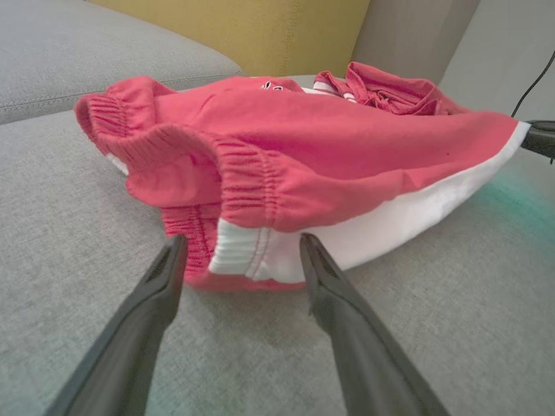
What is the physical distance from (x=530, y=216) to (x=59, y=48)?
0.651m

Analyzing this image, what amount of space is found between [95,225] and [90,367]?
0.102 meters

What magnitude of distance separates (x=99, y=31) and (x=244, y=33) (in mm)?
307

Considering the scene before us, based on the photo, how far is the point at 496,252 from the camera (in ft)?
0.687

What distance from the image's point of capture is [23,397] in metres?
0.076

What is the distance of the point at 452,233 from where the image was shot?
0.209m

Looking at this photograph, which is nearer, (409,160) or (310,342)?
(310,342)

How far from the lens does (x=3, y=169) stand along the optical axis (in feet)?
0.512

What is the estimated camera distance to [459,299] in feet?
0.537

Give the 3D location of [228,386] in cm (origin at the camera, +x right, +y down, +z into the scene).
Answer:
(-1.7, 6.4, 9.7)

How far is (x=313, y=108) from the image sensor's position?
0.166 metres

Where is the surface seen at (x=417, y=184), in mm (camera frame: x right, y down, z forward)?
(77, -13, 168)

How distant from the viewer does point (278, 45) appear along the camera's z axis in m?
0.631

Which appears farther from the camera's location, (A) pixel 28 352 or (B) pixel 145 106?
(B) pixel 145 106

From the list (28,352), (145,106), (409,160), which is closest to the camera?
(28,352)

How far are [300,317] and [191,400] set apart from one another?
0.183 ft

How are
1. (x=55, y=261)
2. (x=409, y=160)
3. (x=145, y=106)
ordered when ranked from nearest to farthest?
(x=55, y=261) → (x=145, y=106) → (x=409, y=160)

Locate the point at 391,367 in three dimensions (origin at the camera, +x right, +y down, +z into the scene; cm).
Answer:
(2.4, 3.4, 6.2)

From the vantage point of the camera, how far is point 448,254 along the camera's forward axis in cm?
19.0

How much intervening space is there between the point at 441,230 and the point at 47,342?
23.0 centimetres

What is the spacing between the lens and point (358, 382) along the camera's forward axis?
6.4 cm

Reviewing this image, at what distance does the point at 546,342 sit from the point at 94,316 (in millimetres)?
229

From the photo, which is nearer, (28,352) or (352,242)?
(28,352)
